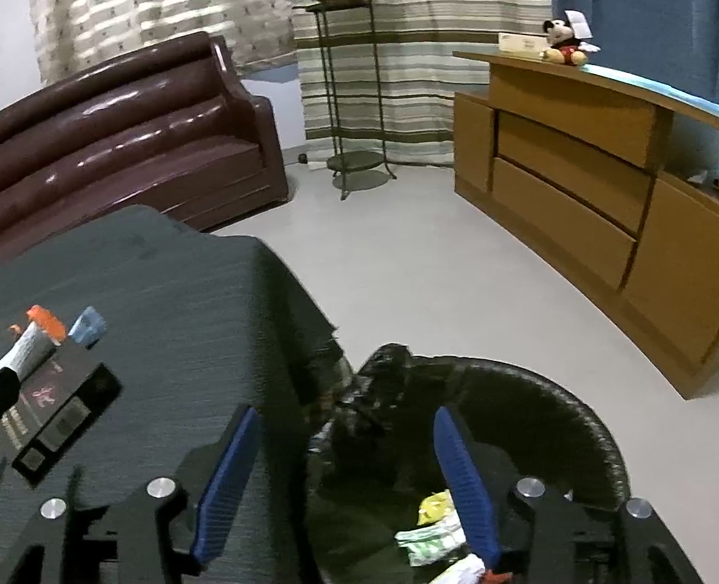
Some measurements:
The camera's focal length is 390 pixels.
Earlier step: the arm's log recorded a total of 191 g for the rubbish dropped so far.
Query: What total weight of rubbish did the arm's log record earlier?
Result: 191 g
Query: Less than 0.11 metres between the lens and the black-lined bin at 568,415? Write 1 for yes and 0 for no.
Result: 0
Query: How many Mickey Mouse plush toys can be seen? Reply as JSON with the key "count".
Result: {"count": 1}
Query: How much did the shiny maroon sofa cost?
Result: The photo can't tell us what the sofa cost.
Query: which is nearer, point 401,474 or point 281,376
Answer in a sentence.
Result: Point 281,376 is the nearer one.
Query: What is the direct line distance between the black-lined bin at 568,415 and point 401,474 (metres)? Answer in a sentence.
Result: It comes to 0.143 metres.
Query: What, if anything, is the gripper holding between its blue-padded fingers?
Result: The gripper isn't holding anything; its fingers are open.
